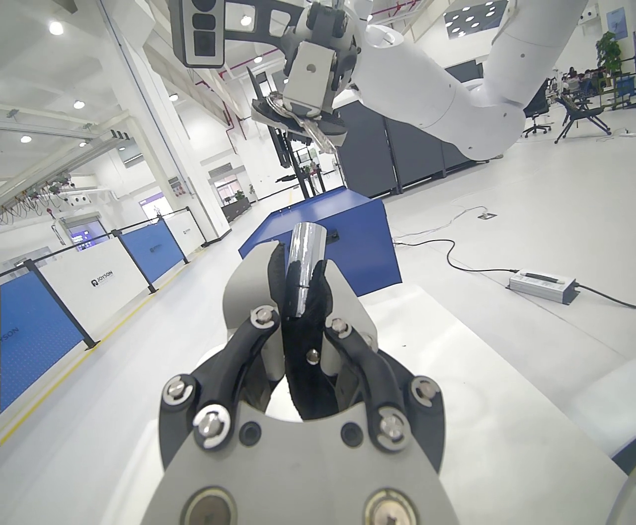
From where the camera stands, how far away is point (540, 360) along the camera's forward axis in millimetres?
869

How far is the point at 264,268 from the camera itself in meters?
0.10

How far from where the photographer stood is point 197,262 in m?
5.17

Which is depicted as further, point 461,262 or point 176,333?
point 176,333

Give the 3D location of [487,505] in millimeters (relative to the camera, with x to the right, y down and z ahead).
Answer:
(177, 230, 203)

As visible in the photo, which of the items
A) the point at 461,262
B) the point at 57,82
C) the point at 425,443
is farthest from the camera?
the point at 57,82

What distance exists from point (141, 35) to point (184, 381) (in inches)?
226.86

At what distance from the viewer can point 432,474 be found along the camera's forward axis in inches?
2.06

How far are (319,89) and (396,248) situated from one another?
7.727ft

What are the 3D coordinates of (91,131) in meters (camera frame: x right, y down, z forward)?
(-4.291, -2.713, 4.472)

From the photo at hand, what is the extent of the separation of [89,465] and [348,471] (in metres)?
1.91

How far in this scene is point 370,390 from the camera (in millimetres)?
69

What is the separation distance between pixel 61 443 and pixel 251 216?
238.59 inches

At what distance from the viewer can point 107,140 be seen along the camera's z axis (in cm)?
461.9

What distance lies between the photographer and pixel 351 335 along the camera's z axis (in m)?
0.09

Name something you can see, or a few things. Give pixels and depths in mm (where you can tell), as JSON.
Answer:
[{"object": "key", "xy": [318, 135], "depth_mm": 128}, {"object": "cable lock", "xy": [305, 248]}]

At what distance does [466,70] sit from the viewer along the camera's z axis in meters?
3.05

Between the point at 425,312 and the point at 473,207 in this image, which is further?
the point at 473,207
